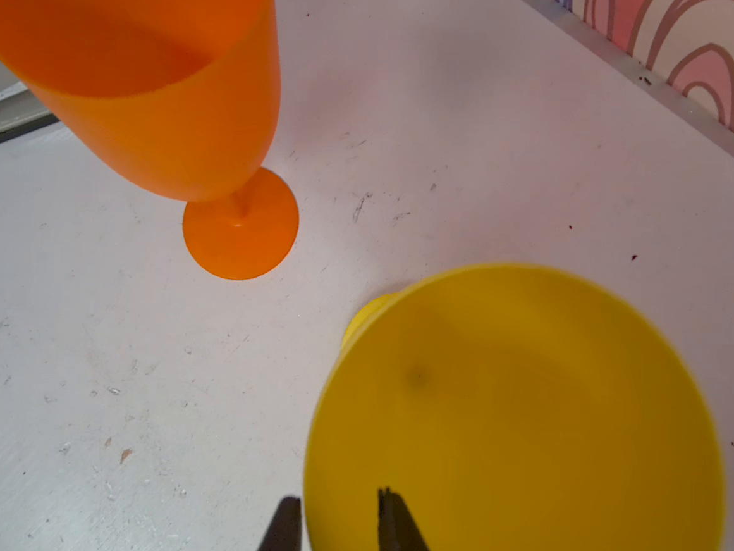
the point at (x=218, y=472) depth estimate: 9.3 inches
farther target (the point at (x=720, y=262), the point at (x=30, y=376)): the point at (x=720, y=262)
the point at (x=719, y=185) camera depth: 12.5 inches
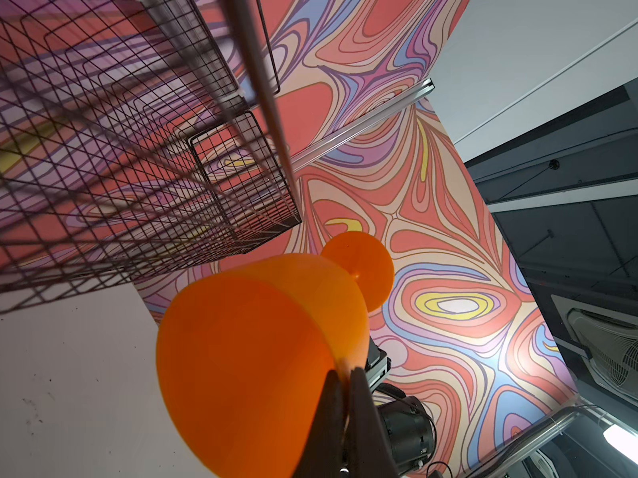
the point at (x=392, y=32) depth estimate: 18.2 inches
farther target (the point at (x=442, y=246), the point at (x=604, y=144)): the point at (x=604, y=144)
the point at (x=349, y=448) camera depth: 2.8 inches
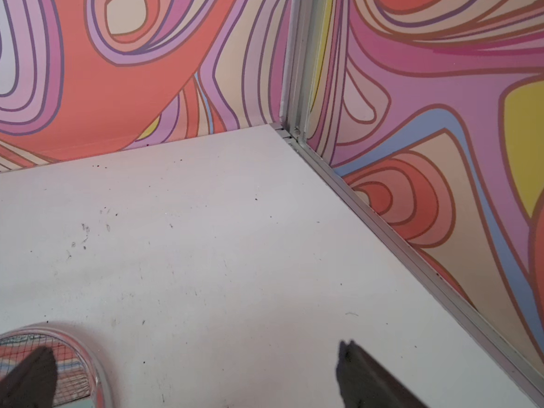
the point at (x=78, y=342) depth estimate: 8.6 inches
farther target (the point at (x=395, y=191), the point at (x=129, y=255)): the point at (x=395, y=191)
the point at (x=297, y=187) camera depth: 16.3 inches
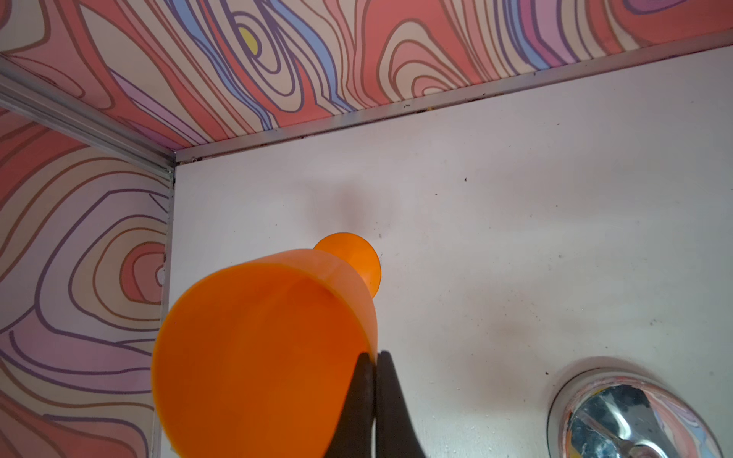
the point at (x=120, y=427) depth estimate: 14.3 inches
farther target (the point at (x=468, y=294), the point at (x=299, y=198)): the point at (x=299, y=198)
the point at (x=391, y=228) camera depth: 14.0 inches
